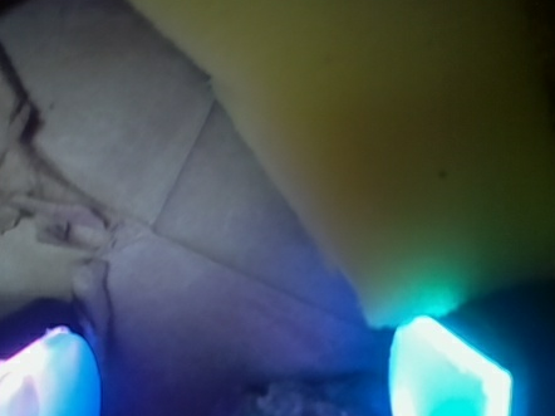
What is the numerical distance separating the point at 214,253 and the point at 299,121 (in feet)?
0.089

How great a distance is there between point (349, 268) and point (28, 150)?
0.059 meters

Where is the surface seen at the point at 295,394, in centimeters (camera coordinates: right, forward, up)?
(0.3, 7.4, -3.3)

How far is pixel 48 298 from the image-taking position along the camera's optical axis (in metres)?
0.065

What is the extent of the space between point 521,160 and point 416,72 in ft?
0.081

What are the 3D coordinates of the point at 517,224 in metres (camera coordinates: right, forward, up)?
(0.042, 0.075, -0.003)

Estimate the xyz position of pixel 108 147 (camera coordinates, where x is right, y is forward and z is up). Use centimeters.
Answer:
(-2.9, 6.8, 1.0)

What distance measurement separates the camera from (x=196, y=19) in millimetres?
69

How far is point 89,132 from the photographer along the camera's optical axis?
6.8 centimetres

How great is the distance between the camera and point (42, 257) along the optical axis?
6.6 cm

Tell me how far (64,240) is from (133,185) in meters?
0.015

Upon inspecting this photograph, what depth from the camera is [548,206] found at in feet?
0.252

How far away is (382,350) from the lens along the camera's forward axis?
78 mm

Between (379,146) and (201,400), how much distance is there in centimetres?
5.3

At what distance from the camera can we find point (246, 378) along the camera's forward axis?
0.073 metres

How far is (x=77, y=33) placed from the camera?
67 millimetres

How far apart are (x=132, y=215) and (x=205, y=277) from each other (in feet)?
0.054

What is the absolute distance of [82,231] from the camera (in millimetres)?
67
